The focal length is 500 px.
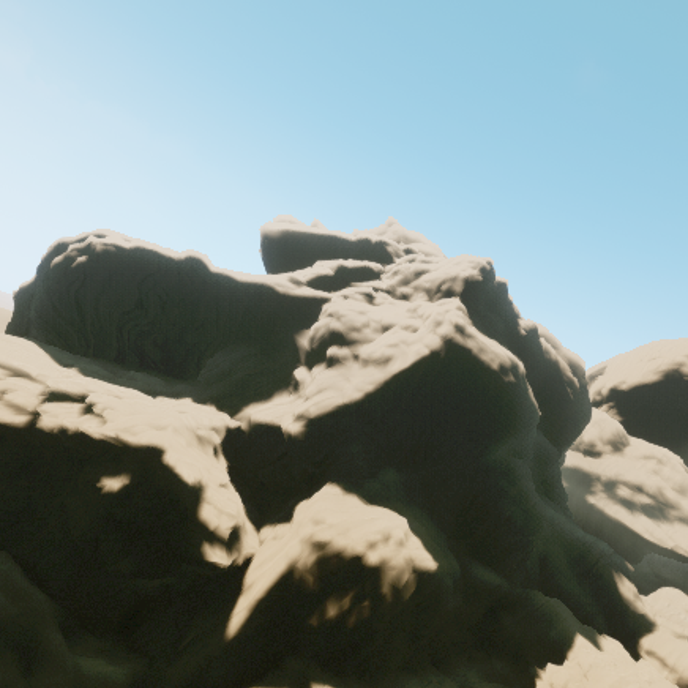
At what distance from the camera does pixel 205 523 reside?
26483mm

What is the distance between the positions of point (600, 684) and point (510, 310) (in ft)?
150

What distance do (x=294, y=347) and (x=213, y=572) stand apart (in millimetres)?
21279

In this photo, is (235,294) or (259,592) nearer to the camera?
(259,592)

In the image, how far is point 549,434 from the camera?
58541 mm

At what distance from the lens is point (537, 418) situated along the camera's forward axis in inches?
1837

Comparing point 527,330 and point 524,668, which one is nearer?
point 524,668

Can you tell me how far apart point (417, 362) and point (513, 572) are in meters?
17.8

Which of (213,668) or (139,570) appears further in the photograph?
(139,570)

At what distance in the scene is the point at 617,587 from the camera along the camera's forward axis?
44.0 meters

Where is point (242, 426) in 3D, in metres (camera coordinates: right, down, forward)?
(-7.36, 6.20, 37.36)

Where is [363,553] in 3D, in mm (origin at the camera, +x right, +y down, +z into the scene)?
(1180, 11902, 27660)

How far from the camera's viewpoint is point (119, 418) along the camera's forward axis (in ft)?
97.8

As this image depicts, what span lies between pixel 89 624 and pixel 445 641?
20.8m

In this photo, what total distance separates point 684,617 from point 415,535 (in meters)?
52.2

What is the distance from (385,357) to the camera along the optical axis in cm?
4171

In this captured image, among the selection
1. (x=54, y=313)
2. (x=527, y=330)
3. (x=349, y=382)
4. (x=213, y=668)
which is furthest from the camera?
(x=527, y=330)

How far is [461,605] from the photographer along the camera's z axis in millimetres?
30973

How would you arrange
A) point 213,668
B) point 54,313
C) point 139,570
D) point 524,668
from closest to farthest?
point 213,668
point 139,570
point 524,668
point 54,313

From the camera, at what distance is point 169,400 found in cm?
3672

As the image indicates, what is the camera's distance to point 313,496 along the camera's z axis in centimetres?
3177

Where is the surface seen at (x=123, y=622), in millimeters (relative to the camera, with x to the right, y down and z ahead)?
(-13176, 16836, 29969)

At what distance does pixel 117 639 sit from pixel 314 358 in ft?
80.4
